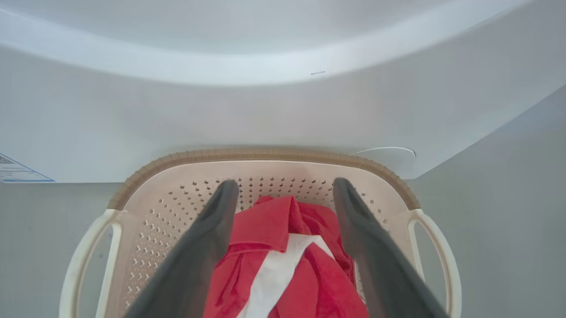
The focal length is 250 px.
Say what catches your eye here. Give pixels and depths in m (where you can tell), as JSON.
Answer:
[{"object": "basket", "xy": [264, 155], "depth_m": 0.281}, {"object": "clothes", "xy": [285, 272]}]

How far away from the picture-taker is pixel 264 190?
31.5 centimetres

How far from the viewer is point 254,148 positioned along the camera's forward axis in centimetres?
28.7

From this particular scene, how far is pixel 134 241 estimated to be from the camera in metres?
0.24

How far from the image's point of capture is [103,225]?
20.2 centimetres

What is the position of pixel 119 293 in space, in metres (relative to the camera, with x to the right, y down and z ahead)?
(-0.146, 0.120, 0.211)

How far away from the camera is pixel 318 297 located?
0.782 feet

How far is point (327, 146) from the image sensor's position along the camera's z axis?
295mm

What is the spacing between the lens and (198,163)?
0.28 metres

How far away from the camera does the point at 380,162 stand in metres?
0.34
